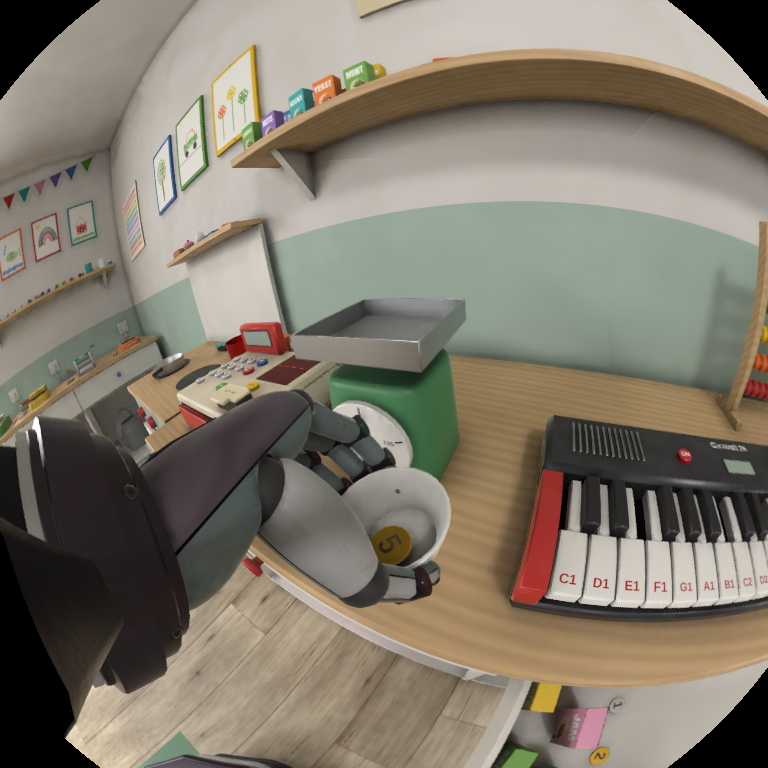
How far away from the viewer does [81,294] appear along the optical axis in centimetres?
117.7

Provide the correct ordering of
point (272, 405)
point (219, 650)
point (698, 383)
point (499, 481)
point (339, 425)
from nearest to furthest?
point (272, 405), point (339, 425), point (499, 481), point (698, 383), point (219, 650)

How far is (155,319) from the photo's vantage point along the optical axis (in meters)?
1.418

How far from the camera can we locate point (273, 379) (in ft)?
1.327

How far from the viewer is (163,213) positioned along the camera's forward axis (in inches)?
34.32

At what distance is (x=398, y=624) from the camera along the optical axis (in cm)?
16.2

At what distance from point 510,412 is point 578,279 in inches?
10.25

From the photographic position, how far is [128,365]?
1264 millimetres

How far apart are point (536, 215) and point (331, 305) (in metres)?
0.490

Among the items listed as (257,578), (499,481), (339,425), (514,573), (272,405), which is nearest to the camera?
(272,405)

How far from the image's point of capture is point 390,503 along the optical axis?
0.188 metres

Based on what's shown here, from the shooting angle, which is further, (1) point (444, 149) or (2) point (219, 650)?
(2) point (219, 650)

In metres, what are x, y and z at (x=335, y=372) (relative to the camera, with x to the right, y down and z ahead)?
(-0.047, -0.011, 0.277)

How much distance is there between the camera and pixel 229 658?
0.516 metres

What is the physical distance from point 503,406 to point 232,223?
0.703 meters

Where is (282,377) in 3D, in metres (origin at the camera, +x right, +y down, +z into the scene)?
(-0.149, -0.010, 0.406)

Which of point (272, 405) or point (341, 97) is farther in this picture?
point (341, 97)

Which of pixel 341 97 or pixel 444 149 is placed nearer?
pixel 341 97

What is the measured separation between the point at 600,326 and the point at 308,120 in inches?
23.97

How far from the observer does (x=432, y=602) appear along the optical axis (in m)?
0.175

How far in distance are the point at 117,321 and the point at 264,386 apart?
222.4cm

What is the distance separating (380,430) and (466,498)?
0.373ft

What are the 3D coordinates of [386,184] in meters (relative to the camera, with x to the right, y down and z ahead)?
(0.005, -0.382, 0.459)
